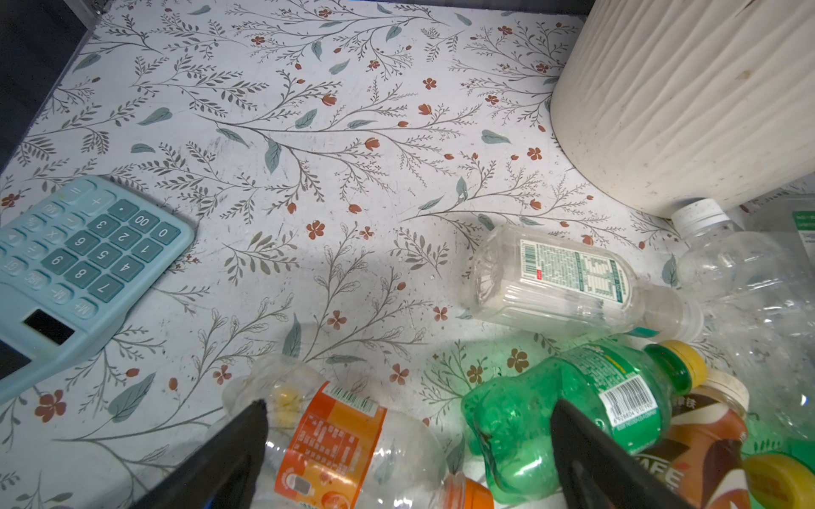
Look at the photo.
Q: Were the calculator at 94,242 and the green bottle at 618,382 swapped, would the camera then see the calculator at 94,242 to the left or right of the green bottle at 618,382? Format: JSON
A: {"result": "right"}
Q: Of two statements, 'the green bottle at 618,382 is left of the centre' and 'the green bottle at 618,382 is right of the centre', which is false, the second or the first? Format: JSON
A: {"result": "the first"}
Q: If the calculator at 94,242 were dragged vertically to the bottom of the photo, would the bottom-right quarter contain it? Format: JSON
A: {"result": "no"}
